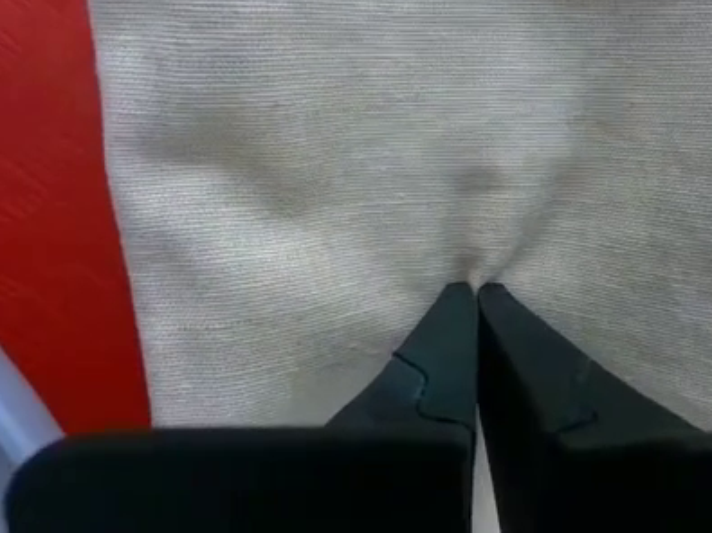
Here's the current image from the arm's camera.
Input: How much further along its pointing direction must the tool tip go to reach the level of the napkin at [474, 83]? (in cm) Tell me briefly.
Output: About 0.9 cm.
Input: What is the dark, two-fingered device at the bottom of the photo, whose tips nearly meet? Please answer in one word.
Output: Gripper
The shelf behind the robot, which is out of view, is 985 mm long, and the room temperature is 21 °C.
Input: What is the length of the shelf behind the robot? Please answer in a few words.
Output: 985 mm
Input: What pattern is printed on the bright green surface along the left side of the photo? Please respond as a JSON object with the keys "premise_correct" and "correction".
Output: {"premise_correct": false, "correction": "The surface along the left side is red, not green."}
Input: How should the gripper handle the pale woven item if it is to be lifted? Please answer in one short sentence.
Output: Pinch a fold of it firmly between the fingertips and lift it slowly.
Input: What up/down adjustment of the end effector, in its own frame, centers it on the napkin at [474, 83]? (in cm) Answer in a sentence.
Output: That's 4.2 cm up, gripper frame.
